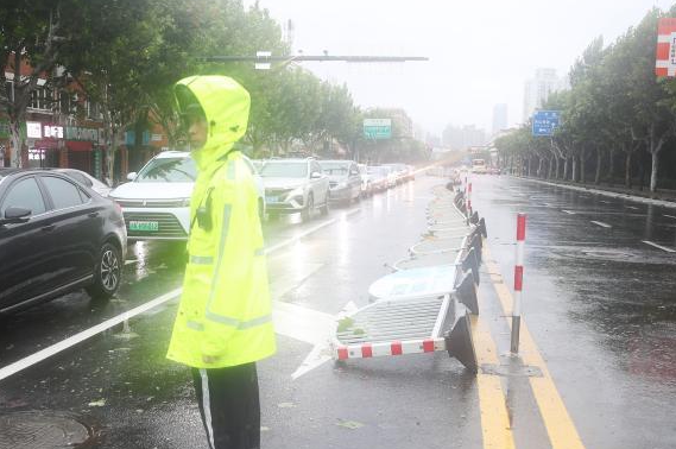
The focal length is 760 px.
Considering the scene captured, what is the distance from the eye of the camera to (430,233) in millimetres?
13847

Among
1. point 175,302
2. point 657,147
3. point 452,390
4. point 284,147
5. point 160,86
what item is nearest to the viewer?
point 452,390

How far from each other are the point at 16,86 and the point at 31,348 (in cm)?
1571

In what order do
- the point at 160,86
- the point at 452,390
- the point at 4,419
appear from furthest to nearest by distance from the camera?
the point at 160,86, the point at 452,390, the point at 4,419

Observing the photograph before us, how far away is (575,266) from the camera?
1278 centimetres

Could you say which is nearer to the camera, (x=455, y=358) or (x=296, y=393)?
(x=296, y=393)

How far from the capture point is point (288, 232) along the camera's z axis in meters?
18.3

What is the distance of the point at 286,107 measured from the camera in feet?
184

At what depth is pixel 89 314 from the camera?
8.17 metres

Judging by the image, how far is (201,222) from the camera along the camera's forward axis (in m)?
3.42

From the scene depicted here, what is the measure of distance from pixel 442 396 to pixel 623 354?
2245 millimetres

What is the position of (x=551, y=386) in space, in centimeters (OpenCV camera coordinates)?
(161, 123, 582)

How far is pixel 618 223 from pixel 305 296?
15.9 metres

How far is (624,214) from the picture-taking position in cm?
2795

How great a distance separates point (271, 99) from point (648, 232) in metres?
32.0

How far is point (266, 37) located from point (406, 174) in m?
25.9

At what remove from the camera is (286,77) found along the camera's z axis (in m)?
55.6

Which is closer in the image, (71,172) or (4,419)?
(4,419)

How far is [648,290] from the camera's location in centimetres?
1044

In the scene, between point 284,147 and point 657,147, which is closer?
point 657,147

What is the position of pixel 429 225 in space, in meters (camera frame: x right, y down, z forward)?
(1.94, 0.02, 16.49)

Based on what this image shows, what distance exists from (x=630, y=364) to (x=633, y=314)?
2.36 metres

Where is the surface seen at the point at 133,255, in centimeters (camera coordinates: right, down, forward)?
(-366, 56, 1337)
